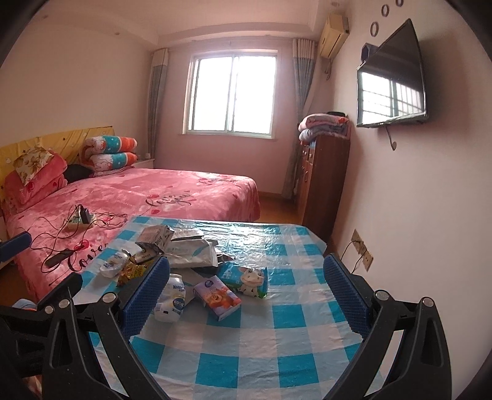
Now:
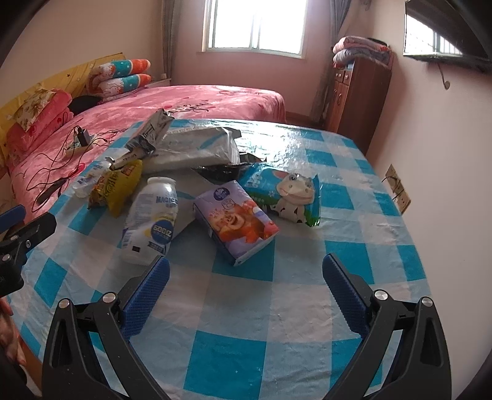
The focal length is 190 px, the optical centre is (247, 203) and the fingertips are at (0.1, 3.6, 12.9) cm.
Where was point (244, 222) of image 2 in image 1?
[222, 298]
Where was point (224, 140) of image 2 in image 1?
[207, 250]
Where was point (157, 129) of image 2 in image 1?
[163, 239]
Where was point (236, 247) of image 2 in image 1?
[219, 311]
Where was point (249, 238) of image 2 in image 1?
[225, 306]
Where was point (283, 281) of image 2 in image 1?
[246, 327]
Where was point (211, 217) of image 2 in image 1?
[204, 296]
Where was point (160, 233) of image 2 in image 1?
[178, 304]
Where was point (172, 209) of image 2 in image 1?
[182, 292]
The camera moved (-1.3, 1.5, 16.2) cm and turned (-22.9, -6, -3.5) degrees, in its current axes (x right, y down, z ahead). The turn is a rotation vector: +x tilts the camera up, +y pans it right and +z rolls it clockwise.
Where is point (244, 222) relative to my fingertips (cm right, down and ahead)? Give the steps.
In image 1: (222, 298)
Lens distortion: small
With the camera's turn undone = (222, 298) rotated by (22.9, 6, 3.5) degrees = (241, 214)
Disparity in y = 214 - 222 = -8 px, too small to triangulate
Estimated depth ~ 17.4 cm
Right of the camera = (x - centre x) * depth / focal length = (244 - 247) * 17.4 / 190 = -0.3 cm
Down from the camera = (y - centre y) * depth / focal length = (222 - 203) * 17.4 / 190 = 1.7 cm
Offset = (right, down, depth) - fingertips = (-0.3, 1.7, 17.4) - (0.1, 3.6, 12.9) = (-0.4, -1.9, 4.5) cm
Between the fingers? no
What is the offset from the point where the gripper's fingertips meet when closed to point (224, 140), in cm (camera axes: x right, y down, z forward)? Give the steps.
In image 1: (207, 250)
Lens distortion: too large to triangulate
Estimated depth ~ 22.5 cm
Right of the camera ~ -2.9 cm
Down from the camera ~ -7.8 cm
Offset = (right, down, depth) - fingertips = (-2.9, -7.8, 22.5) - (0.1, 3.6, 12.9) = (-3.0, -11.4, 9.6) cm
Between the fingers? no
